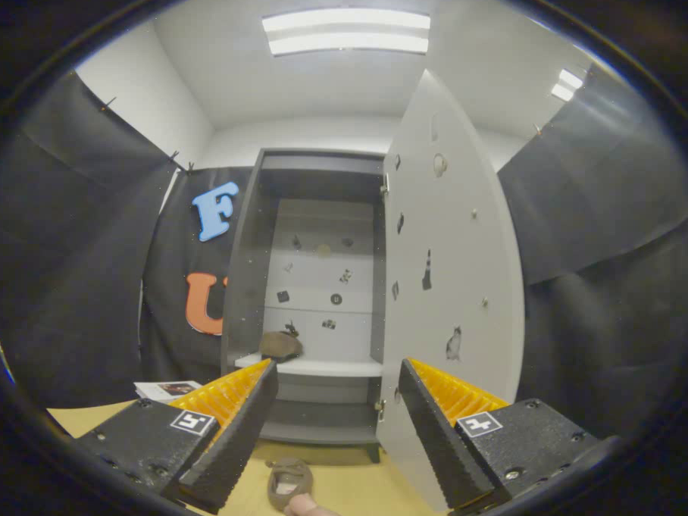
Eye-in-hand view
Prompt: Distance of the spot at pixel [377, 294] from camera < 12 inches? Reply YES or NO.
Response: NO

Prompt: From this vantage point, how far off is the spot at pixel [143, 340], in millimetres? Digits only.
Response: 815

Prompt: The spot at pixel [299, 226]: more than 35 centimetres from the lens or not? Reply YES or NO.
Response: YES

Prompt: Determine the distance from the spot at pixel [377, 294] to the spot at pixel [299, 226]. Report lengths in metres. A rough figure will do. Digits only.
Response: 0.39

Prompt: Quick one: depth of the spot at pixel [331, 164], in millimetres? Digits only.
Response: 665

